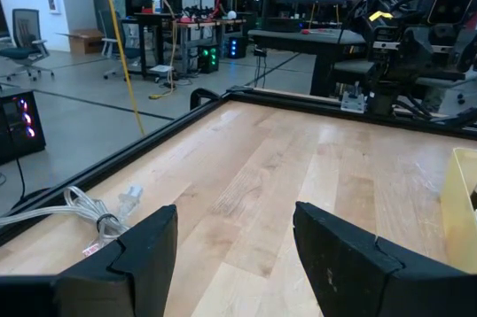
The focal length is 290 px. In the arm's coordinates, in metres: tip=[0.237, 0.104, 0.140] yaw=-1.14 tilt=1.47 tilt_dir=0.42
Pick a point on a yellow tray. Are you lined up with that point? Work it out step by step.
Yellow tray: pixel (467, 258)
Spot straight below the gripper: below the picture
Gap right in the picture ≈ 0.223 m
Gap up in the picture ≈ 0.098 m
Picture right, in the arm's axes = (cos(yaw), sin(yaw)) = (cos(-1.14), sin(-1.14)) = (0.418, -0.909)
Picture up, in the arm's axes = (-sin(yaw), cos(yaw)) = (0.909, 0.418)
Move = gap right × picture right + gap up × picture up = 0.223 × (0.418, -0.909) + 0.098 × (0.909, 0.418) = (0.182, -0.162) m
Goal = tip + move = (0.237, 0.104) + (0.182, -0.162) = (0.419, -0.058) m
Distance to move = √(0.182² + (-0.162)²) = 0.244 m
Lined up (within 0.02 m)? 0.244 ≥ 0.02, so no
